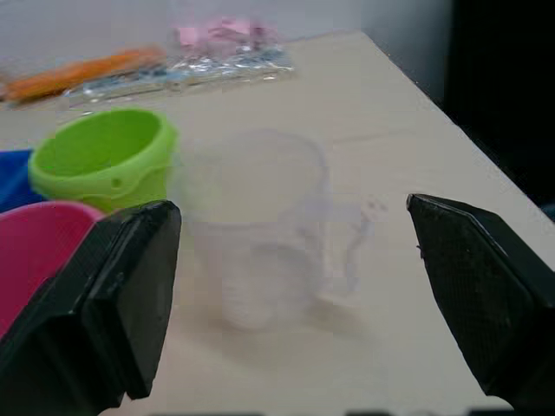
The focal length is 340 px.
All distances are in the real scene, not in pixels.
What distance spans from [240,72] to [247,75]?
1.2 centimetres

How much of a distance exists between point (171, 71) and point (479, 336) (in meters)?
0.593

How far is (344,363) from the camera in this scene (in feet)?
0.630

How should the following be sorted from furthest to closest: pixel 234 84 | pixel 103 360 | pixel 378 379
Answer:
1. pixel 234 84
2. pixel 378 379
3. pixel 103 360

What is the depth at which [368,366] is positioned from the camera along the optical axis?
188 mm

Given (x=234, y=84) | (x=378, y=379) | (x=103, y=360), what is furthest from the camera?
(x=234, y=84)

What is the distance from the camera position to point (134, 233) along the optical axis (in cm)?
6.9

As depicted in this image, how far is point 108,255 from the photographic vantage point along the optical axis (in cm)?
6.3

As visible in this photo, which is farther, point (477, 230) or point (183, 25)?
point (183, 25)

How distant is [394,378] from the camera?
180 millimetres

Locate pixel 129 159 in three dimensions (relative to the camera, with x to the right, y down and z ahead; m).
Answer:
(-0.098, -0.030, 0.225)

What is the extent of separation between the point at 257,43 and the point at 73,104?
1.101ft

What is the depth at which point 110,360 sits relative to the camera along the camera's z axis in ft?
0.200

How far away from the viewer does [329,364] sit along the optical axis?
0.193m

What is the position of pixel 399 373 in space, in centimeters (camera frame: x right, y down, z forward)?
(6.6, 9.1, 18.2)

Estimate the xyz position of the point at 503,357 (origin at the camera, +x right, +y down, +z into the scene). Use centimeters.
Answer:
(4.2, 2.8, 6.2)

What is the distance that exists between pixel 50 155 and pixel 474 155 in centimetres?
37.2

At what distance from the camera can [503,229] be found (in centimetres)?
6.9

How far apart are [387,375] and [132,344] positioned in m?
0.162

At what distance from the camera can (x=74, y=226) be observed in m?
0.197

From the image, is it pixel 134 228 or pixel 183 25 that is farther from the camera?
pixel 183 25

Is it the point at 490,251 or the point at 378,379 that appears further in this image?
the point at 378,379

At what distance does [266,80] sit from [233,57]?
0.085 meters
